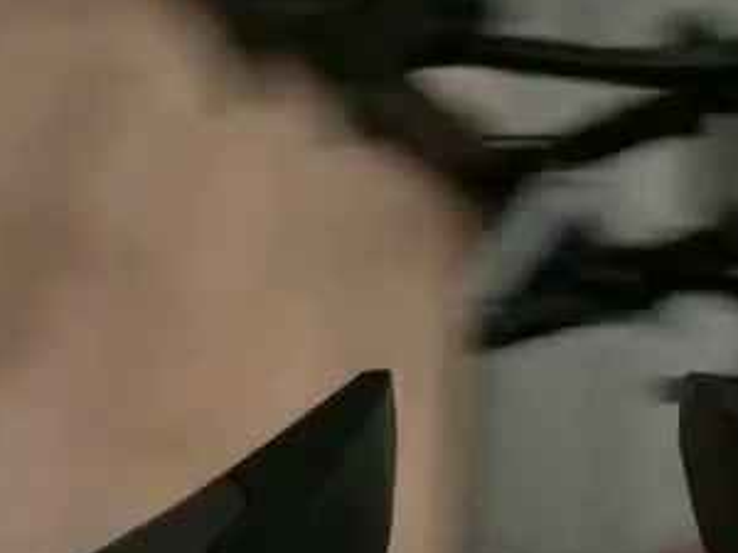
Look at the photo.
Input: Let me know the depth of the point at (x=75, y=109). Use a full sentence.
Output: The range from the camera to the point at (x=75, y=109) is 18.5 inches.
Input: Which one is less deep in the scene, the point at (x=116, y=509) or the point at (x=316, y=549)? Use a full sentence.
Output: Checking the point at (x=116, y=509) against the point at (x=316, y=549), the one with less depth is the point at (x=316, y=549).
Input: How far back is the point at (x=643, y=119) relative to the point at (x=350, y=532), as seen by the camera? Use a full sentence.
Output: With the point at (x=350, y=532) set to zero depth, the point at (x=643, y=119) sits at 20.7 inches.
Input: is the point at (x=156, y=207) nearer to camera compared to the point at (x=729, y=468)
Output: No
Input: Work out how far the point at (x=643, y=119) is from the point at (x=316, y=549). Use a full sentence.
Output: The point at (x=643, y=119) and the point at (x=316, y=549) sit about 23.6 inches from each other.
